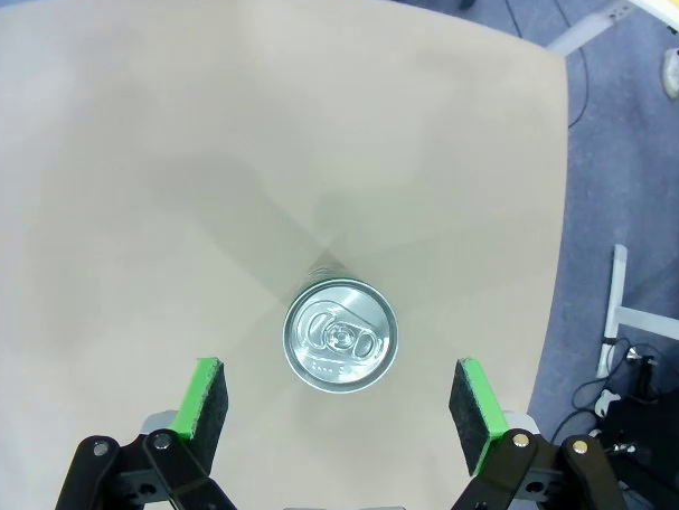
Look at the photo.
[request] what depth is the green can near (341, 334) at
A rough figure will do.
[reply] 0.19 m
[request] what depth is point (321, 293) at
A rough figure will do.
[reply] 0.19 m
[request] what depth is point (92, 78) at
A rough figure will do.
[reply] 0.31 m
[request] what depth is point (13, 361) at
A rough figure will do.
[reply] 0.30 m
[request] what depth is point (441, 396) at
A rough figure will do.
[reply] 0.34 m
